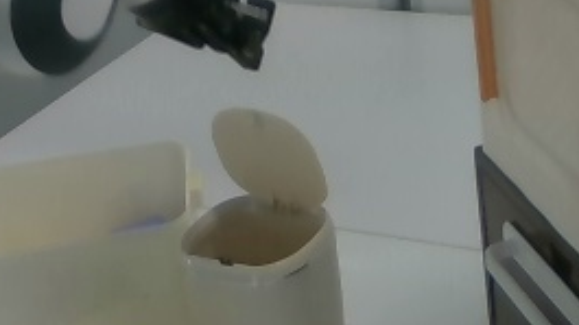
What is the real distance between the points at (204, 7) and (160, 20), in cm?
3.5
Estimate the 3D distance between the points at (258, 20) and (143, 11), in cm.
9.5
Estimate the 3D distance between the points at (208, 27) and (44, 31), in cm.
22.5
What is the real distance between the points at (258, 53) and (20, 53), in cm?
31.3
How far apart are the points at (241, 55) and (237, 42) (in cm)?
2.6
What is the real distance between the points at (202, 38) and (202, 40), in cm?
0.4
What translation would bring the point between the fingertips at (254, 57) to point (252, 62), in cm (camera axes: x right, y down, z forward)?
-0.1, 0.6, -1.4
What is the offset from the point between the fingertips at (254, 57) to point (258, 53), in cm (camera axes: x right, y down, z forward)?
0.5, 0.0, -2.0
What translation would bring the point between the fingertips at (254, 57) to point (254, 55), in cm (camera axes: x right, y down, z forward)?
0.2, 0.3, -2.4
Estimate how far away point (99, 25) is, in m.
0.867
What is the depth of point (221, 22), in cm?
104.8
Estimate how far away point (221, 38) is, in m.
1.065
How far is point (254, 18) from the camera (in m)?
1.041
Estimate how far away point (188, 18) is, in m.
1.007
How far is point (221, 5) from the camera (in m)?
1.021
